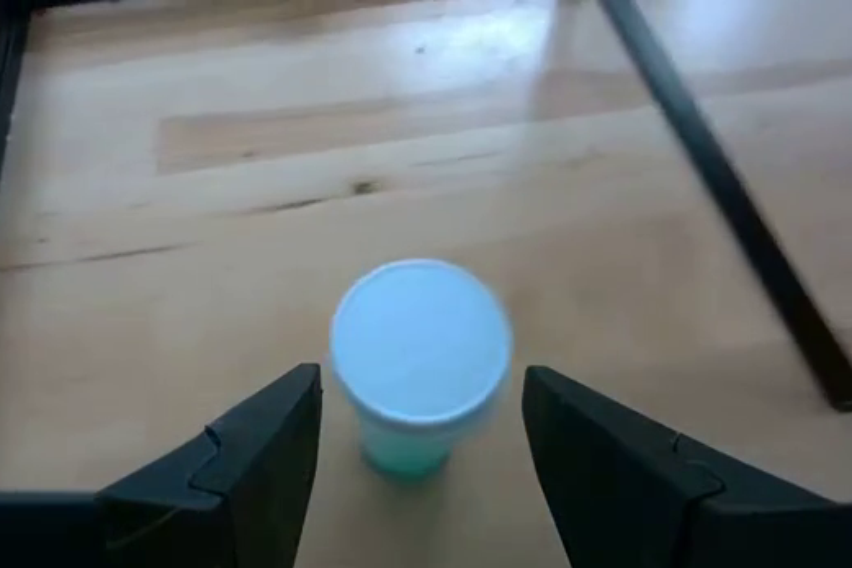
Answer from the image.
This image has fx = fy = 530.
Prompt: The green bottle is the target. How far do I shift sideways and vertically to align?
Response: Left 0.6 cm, then up 2.1 cm

